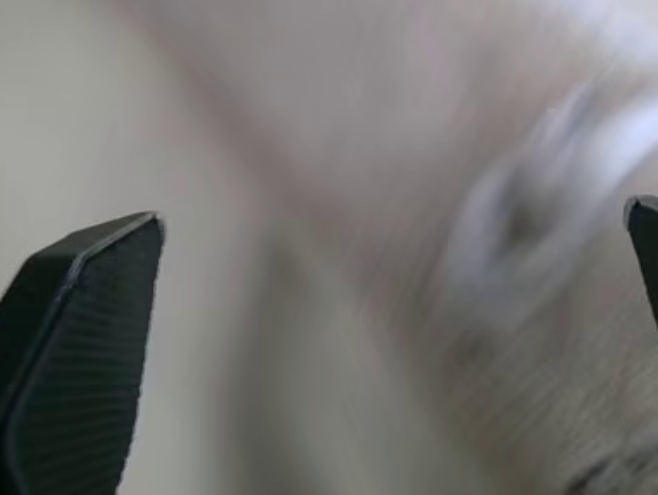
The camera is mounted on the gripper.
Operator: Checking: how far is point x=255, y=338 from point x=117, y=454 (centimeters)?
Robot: 5.0 cm
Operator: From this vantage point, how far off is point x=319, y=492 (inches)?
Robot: 4.6 in
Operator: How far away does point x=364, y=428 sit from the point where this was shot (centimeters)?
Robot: 12.3 cm
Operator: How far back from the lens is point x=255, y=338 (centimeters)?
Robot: 13.0 cm
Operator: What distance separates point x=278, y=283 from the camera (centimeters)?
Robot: 13.6 cm
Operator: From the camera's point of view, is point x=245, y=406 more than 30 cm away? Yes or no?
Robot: no
